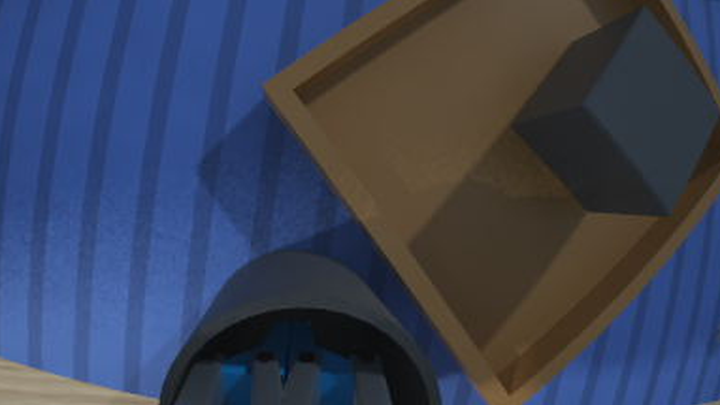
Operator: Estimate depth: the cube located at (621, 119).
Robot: 13.9 centimeters
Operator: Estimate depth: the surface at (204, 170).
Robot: 17.4 centimeters
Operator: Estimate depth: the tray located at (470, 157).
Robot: 18.8 centimeters
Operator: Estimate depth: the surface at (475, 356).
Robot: 17.0 centimeters
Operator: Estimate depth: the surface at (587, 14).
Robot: 19.6 centimeters
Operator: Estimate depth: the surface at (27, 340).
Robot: 16.3 centimeters
